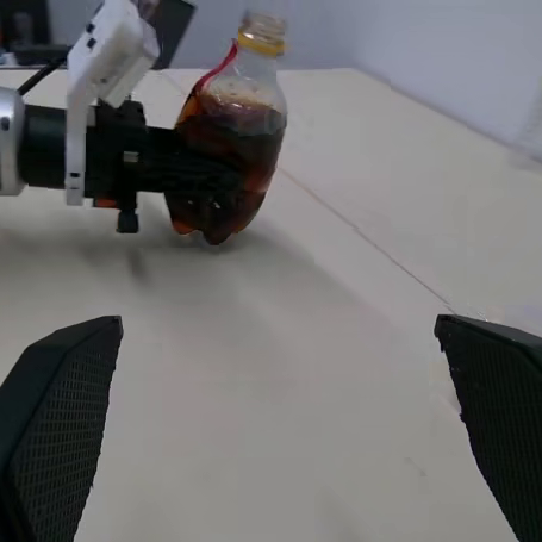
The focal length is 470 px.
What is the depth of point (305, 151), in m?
0.517
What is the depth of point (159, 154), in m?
0.283
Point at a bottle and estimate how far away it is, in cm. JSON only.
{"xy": [231, 119], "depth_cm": 28.3}
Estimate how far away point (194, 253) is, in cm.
34.3
